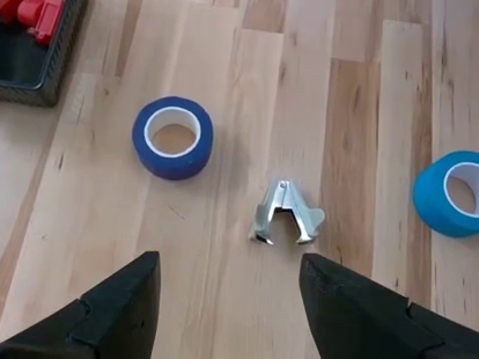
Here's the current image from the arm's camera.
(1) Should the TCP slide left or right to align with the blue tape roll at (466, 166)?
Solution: right
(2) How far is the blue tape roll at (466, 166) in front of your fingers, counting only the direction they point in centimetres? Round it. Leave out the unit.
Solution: 18
